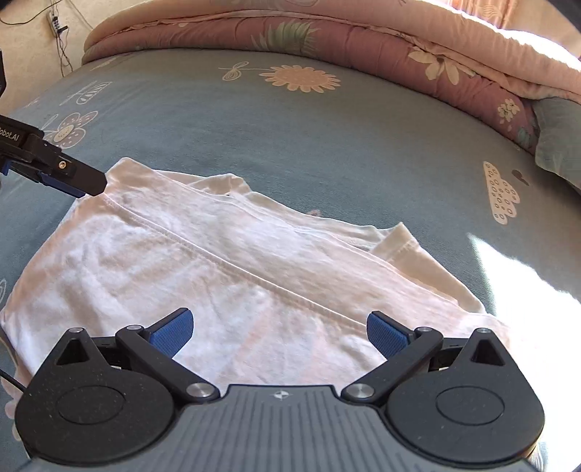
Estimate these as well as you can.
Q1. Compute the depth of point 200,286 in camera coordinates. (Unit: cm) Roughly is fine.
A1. 20 centimetres

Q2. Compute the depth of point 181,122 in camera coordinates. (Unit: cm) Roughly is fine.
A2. 34 centimetres

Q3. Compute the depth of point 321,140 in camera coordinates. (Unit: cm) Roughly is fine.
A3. 31 centimetres

